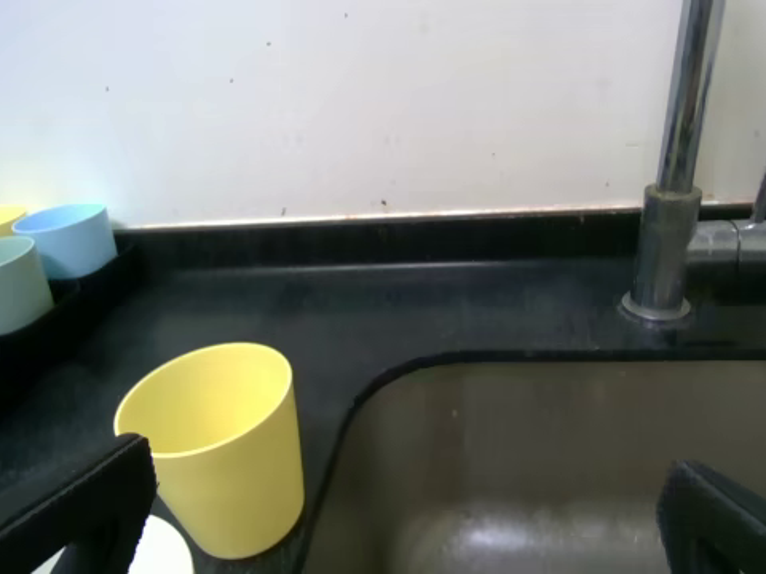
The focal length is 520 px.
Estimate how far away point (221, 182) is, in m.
0.50
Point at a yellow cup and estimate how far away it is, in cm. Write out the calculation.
Location: (211, 405)
Edges: (175, 359), (292, 525)
Size in the image = sqrt((292 - 175)^2 + (525 - 359)^2) = 203 px
True size: about 9.9 cm
Distance = focal length * true size / size in the image = 520 * 9.9 / 203 = 25.4 cm
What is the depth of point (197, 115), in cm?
47.5
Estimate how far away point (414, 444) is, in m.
0.37
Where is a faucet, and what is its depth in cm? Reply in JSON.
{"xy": [683, 239], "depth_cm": 36.9}
